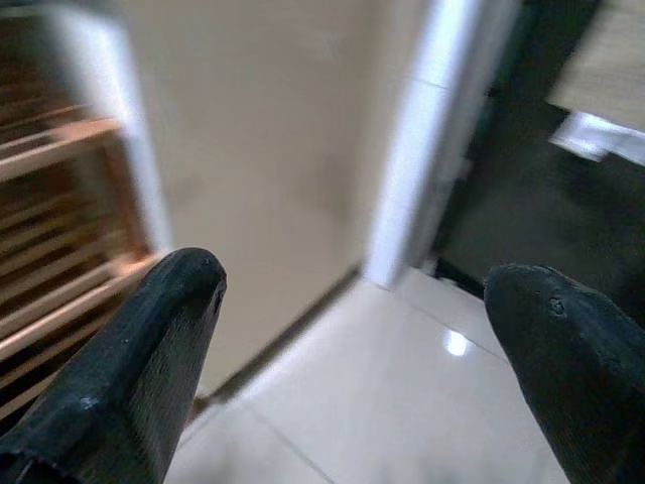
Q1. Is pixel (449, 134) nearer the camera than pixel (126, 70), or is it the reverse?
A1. pixel (126, 70)

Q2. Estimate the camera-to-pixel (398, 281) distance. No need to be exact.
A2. 41 inches

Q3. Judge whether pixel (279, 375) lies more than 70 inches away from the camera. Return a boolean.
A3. false

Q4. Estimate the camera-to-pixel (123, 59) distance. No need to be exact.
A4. 13 inches

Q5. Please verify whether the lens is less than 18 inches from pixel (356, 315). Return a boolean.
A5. false

